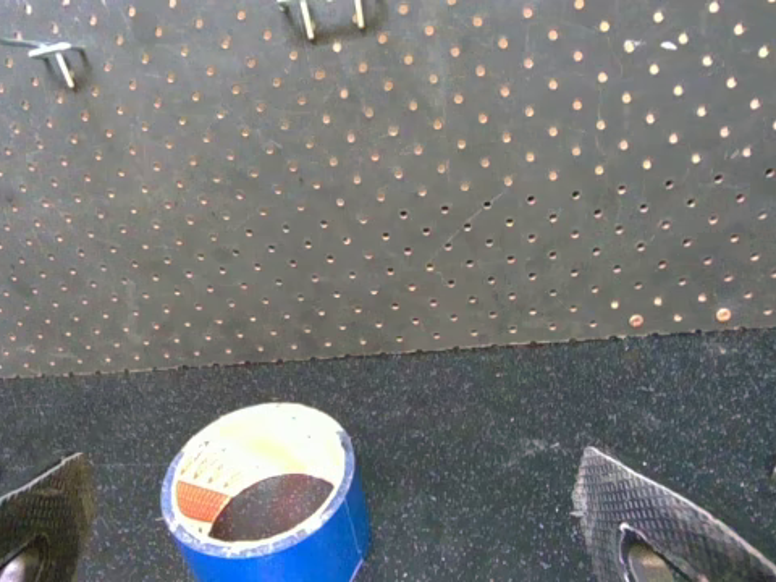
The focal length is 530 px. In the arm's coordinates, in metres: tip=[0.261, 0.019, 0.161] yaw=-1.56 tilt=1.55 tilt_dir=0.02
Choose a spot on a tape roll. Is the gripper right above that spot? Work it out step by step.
Tape roll: pixel (264, 495)
Where the gripper would land: below the image
Error right in the image: about -0.068 m
Error up in the image: about 0.126 m
Image right, in the arm's axes = (cos(yaw), sin(yaw)) = (cos(-1.56), sin(-1.56)) = (0.011, -1.000)
Image up, in the arm's axes = (-sin(yaw), cos(yaw)) = (1.000, 0.011)
Move = error right * image right + error up * image up = -0.068 * (0.011, -1.000) + 0.126 * (1.000, 0.011) = (0.125, 0.069) m
Goal = tip + move = (0.261, 0.019) + (0.125, 0.069) = (0.386, 0.088) m
Distance to move = sqrt(0.125^2 + 0.069^2) = 0.143 m
Lined up (within 0.02 m)? 0.143 >= 0.02, so no
